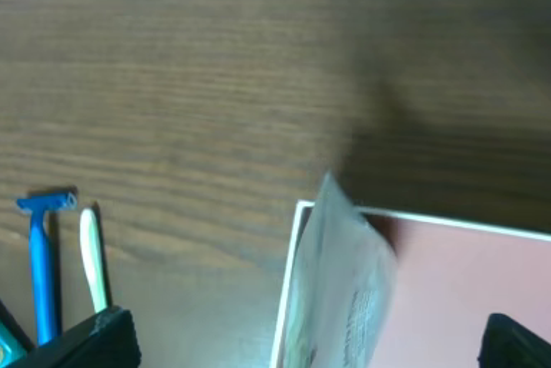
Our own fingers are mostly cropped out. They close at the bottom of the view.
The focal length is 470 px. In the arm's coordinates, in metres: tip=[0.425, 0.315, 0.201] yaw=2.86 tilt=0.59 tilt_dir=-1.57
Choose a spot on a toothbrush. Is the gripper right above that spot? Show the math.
Toothbrush: at (92, 245)
Spot straight below the gripper: (362, 277)
Gap right in the picture ≈ -0.183 m
Gap up in the picture ≈ 0.019 m
Picture right, in the arm's axes = (cos(yaw), sin(yaw)) = (cos(2.86), sin(2.86)) = (-0.961, 0.278)
Picture up, in the arm's axes = (-sin(yaw), cos(yaw)) = (-0.278, -0.961)
Move = gap right × picture right + gap up × picture up = -0.183 × (-0.961, 0.278) + 0.019 × (-0.278, -0.961) = (0.171, -0.069) m
Goal = tip + move = (0.425, 0.315) + (0.171, -0.069) = (0.596, 0.246) m
Distance to move = √(0.171² + (-0.069)²) = 0.184 m
Lined up (within 0.02 m)? 0.184 ≥ 0.02, so no
